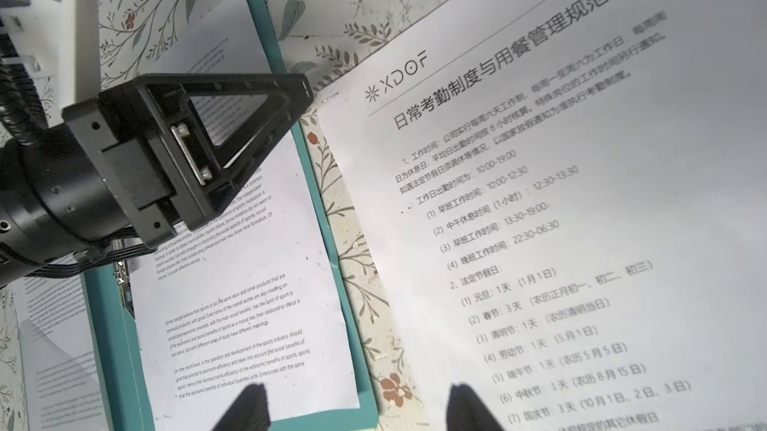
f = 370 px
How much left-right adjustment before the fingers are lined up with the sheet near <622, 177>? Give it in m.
Right by 0.125 m

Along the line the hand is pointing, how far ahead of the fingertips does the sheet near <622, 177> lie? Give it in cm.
9.4 cm

